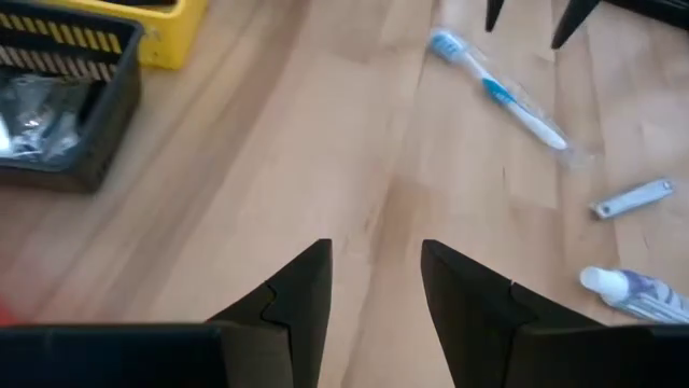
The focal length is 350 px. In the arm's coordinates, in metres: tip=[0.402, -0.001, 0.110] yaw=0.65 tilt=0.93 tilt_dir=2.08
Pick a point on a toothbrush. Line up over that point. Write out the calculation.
Toothbrush: at (450, 47)
Going straight down, the gripper lands at: (329, 332)
Gap right in the picture: about 0.104 m
Gap up in the picture: about 0.254 m
Picture right, in the arm's axes = (cos(yaw), sin(yaw)) = (cos(0.65), sin(0.65)) = (0.796, 0.605)
Picture up, in the arm's axes = (-sin(yaw), cos(yaw)) = (-0.605, 0.796)
Move = gap right * picture right + gap up * picture up = 0.104 * (0.796, 0.605) + 0.254 * (-0.605, 0.796) = (-0.071, 0.265) m
New position = tip + move = (0.402, -0.001) + (-0.071, 0.265) = (0.331, 0.264) m
Length of the move = sqrt((-0.071)^2 + 0.265^2) = 0.274 m
Already lined up (within 0.02 m)? 0.274 >= 0.02, so no
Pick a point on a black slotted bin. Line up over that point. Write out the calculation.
Black slotted bin: at (60, 42)
Going straight down, the gripper lands at: (329, 332)
Gap right in the picture: about -0.186 m
Gap up in the picture: about 0.160 m
Picture right, in the arm's axes = (cos(yaw), sin(yaw)) = (cos(0.65), sin(0.65)) = (0.796, 0.605)
Picture up, in the arm's axes = (-sin(yaw), cos(yaw)) = (-0.605, 0.796)
Move = gap right * picture right + gap up * picture up = -0.186 * (0.796, 0.605) + 0.160 * (-0.605, 0.796) = (-0.245, 0.015) m
New position = tip + move = (0.402, -0.001) + (-0.245, 0.015) = (0.157, 0.014) m
Length of the move = sqrt((-0.245)^2 + 0.015^2) = 0.245 m
Already lined up (within 0.02 m)? 0.245 >= 0.02, so no
